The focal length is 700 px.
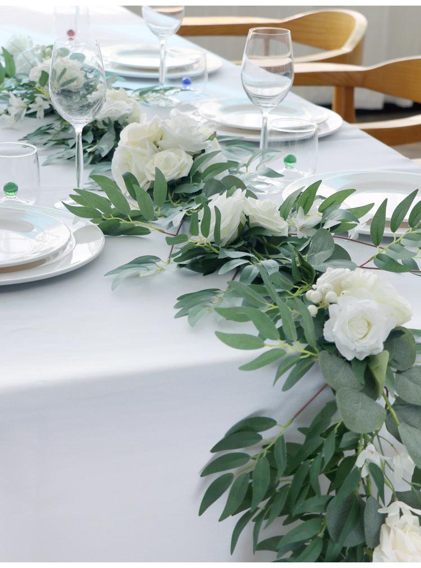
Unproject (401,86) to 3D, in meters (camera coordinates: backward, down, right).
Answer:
(-2.22, -0.63, 0.60)

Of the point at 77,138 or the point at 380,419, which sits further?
the point at 77,138

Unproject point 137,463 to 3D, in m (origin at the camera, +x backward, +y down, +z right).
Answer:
(-0.70, 0.18, -0.07)

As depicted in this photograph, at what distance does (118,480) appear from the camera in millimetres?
701

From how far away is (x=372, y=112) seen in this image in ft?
17.1

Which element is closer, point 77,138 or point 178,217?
point 178,217

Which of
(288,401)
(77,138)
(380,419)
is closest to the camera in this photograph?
(380,419)

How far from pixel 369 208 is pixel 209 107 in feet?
2.54

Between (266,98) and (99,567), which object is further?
(266,98)

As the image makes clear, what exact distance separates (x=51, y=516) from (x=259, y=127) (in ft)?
3.04

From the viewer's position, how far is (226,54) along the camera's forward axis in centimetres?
480

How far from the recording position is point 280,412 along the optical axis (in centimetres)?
73

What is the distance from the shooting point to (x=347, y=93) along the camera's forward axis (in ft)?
8.20

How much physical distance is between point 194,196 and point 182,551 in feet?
1.55

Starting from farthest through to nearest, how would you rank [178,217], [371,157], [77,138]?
[371,157] > [77,138] > [178,217]

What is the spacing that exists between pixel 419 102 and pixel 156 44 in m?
0.84

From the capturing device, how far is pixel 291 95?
1773mm

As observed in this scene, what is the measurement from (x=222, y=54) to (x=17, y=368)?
448 cm

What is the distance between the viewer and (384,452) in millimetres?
742

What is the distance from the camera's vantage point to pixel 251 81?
116 centimetres

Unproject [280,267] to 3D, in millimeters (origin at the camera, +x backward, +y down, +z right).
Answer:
(-805, -19, 80)

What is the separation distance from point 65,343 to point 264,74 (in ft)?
2.12

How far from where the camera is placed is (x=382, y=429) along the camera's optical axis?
751 mm
